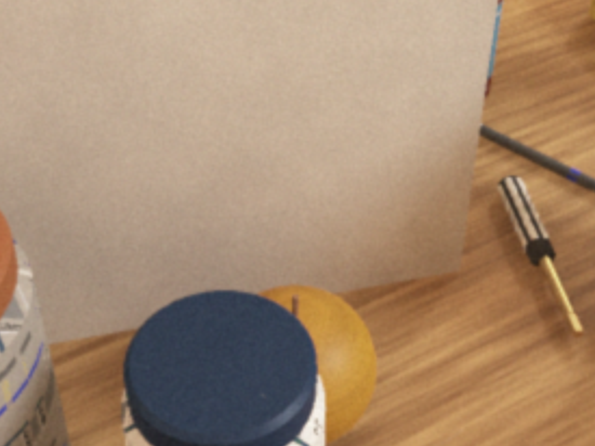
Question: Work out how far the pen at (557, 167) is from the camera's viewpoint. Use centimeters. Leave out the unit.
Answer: 54.0

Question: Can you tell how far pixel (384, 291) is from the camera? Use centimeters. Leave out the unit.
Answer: 47.7

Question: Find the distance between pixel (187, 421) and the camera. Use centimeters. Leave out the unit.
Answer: 26.7

